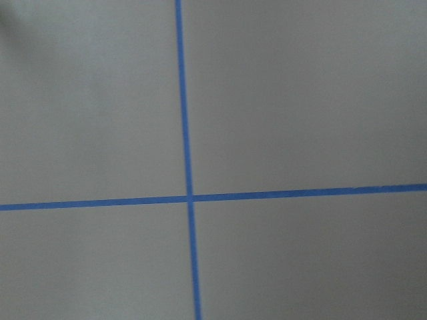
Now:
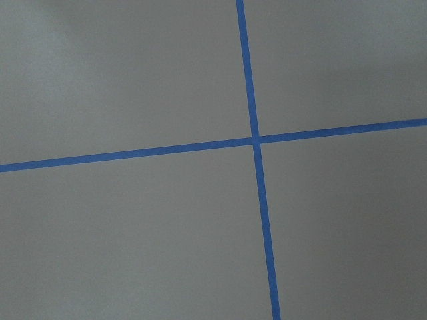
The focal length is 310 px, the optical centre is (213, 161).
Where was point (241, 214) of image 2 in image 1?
[173, 263]
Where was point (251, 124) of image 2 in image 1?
[187, 184]
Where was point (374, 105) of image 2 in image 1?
[296, 172]
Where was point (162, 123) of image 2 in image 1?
[114, 178]
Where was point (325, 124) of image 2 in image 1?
[250, 187]
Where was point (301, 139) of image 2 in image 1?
[229, 199]
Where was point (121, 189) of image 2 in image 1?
[78, 232]
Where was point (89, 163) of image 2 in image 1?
[56, 208]
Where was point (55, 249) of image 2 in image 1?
[26, 277]
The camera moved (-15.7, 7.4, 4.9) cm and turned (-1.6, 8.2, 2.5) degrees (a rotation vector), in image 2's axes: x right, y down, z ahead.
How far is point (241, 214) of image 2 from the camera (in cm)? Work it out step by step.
In image 1: (173, 263)
Lens distortion: small
With the camera's turn undone = (173, 263) rotated by (1.6, -8.2, -2.5) degrees = (132, 259)
Shift in x = 132 − 241 = -109 px
Pixels from centre = 132 − 213 = -81 px
Depth = (focal length × move right − pixels from centre × move ahead) / shift = (310 × (-15.7) − (-81) × 4.9) / (-109) = (-4867 − (-396.9)) / (-109) = -4470.1 / (-109) = 41.0 cm
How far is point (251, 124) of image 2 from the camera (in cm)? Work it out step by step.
In image 1: (187, 184)
Lens distortion: small
With the camera's turn undone = (187, 184) rotated by (1.6, -8.2, -2.5) degrees = (142, 178)
Shift in x = 142 − 251 = -109 px
Pixels from centre = 142 − 213 = -71 px
Depth = (focal length × move right − pixels from centre × move ahead) / shift = (310 × (-15.7) − (-71) × 4.9) / (-109) = (-4867 − (-347.9)) / (-109) = -4519.1 / (-109) = 41.5 cm
